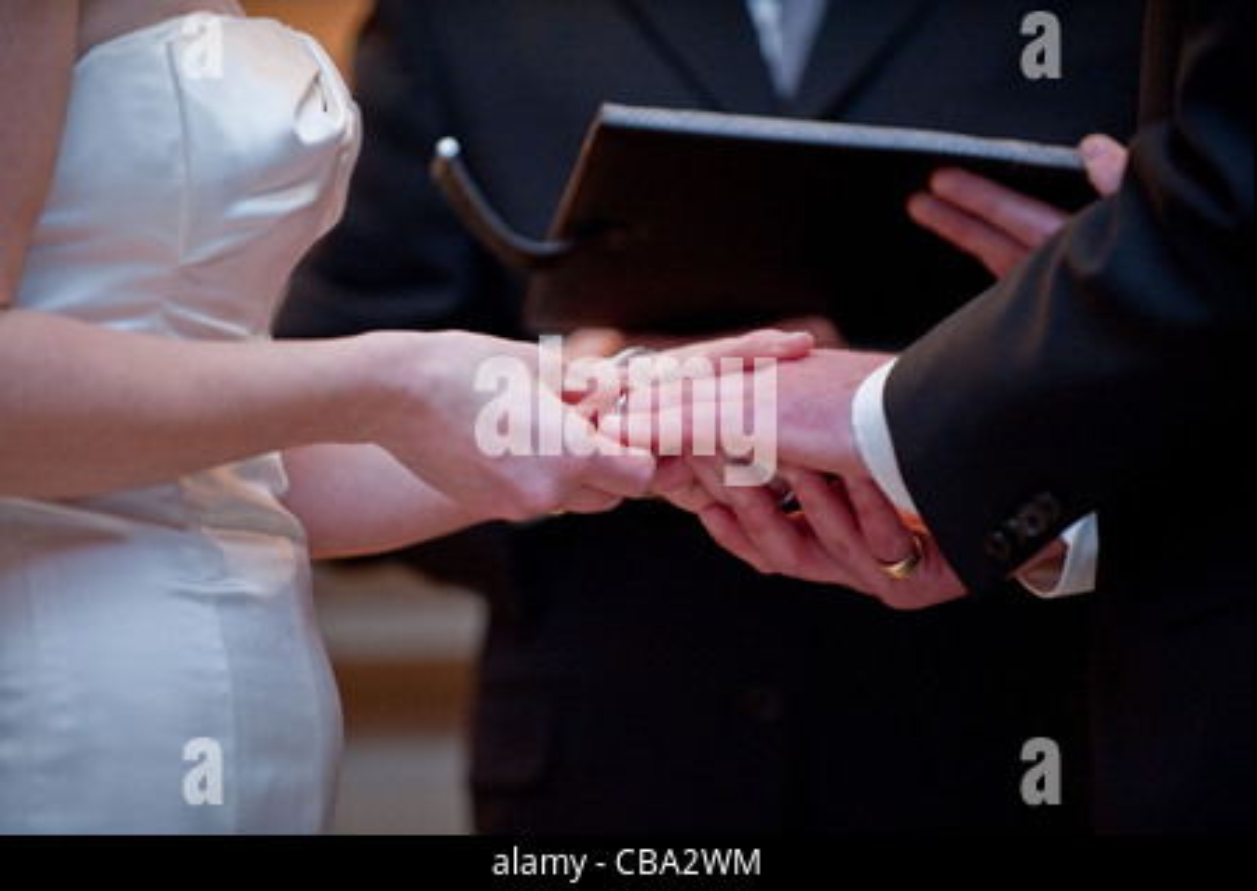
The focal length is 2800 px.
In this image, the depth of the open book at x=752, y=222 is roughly one hundred sixty-three centimetres.
